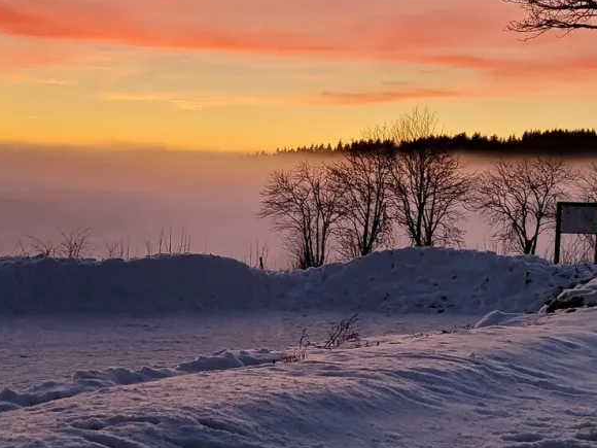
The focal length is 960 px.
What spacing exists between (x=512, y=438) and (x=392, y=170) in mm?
49236

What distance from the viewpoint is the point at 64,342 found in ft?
47.4

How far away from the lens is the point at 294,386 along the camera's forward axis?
6.76 meters

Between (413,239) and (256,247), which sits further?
(413,239)

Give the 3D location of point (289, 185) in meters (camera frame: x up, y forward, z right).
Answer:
(2.24, 56.61, -0.59)

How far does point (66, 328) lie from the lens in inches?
633

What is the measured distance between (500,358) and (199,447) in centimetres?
410

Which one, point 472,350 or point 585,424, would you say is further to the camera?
point 472,350

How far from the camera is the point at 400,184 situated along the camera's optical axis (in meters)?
54.9

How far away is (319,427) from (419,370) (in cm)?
194

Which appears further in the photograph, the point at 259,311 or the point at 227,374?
the point at 259,311

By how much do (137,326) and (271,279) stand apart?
5.11 meters

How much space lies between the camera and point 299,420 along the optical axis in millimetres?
6114

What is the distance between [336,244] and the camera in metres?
54.2

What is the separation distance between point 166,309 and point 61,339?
13.7 ft

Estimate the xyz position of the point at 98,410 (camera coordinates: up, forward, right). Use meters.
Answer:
(-1.18, 6.02, -1.27)

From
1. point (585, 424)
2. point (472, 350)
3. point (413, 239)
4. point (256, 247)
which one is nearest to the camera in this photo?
point (585, 424)

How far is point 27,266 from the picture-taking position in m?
18.4

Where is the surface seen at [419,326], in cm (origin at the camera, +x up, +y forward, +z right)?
(-188, 1778, 218)

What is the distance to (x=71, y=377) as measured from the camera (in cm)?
970

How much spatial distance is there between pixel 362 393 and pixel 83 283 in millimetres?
12605

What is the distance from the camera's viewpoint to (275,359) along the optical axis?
10196 mm

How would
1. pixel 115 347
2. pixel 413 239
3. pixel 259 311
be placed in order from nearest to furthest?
pixel 115 347
pixel 259 311
pixel 413 239
